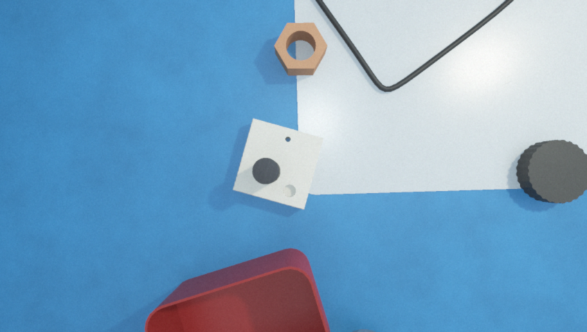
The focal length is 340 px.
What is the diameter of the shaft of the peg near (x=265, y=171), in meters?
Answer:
0.020 m
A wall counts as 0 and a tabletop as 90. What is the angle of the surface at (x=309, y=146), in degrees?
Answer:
90°
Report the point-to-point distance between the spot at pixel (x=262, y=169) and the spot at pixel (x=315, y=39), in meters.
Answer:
0.119 m
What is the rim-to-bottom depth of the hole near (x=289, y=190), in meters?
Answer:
0.005 m
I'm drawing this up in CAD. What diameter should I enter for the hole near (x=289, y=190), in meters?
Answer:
0.011 m
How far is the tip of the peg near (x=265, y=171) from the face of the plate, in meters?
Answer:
0.030 m
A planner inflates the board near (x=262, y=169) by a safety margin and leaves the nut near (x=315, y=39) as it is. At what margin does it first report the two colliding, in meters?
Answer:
0.047 m
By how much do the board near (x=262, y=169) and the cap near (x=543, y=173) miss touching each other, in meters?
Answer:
0.173 m
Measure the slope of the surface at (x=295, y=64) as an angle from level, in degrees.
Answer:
2°
